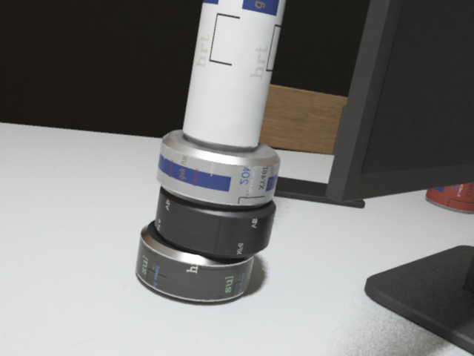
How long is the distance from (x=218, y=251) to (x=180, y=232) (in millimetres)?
28

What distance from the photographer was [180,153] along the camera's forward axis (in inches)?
13.78

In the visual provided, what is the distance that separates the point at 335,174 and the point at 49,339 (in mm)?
191

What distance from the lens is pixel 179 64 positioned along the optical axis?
11.262ft

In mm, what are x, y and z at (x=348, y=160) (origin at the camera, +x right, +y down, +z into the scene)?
(43, -7, 209)

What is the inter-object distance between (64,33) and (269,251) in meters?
3.121

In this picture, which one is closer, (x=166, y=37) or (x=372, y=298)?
(x=372, y=298)

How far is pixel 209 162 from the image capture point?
343 millimetres

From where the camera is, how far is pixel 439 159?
0.858ft

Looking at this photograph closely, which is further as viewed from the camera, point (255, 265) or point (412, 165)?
point (255, 265)

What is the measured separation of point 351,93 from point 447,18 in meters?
0.058

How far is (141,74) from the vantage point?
341.1 cm

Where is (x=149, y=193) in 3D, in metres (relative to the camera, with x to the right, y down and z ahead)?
(-0.094, 0.017, 0.581)

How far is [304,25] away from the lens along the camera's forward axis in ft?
11.474

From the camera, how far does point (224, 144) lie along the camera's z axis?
0.353 m

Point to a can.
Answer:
(214, 227)

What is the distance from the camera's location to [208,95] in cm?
34.8

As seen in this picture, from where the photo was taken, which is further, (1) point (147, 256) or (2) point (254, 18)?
(1) point (147, 256)
